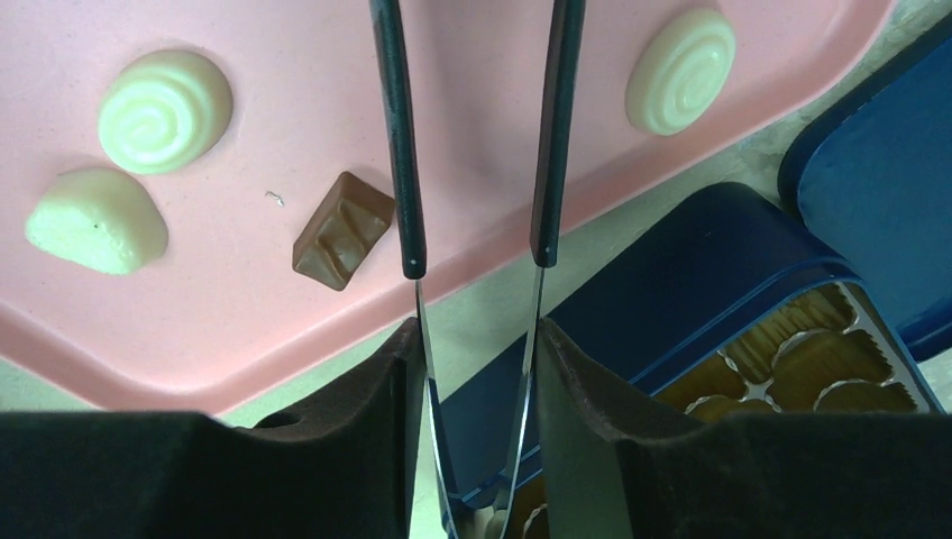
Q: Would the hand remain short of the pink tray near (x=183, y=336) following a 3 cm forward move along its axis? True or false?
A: false
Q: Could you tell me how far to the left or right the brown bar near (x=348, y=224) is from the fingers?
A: left by 4.1 cm
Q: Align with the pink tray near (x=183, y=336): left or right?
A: left
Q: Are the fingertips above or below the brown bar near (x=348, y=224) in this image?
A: below
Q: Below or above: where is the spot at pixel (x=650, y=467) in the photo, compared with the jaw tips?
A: below
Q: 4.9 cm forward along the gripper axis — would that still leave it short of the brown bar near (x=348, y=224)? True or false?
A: false
